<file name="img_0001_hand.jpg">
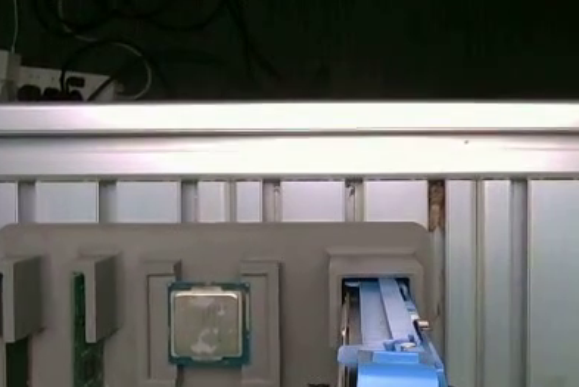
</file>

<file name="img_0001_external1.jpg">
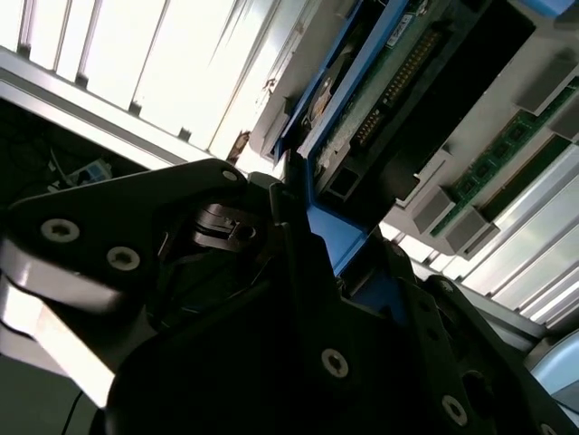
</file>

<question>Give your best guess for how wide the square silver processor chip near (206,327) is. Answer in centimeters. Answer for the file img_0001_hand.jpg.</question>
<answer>approx. 3.7 centimeters</answer>
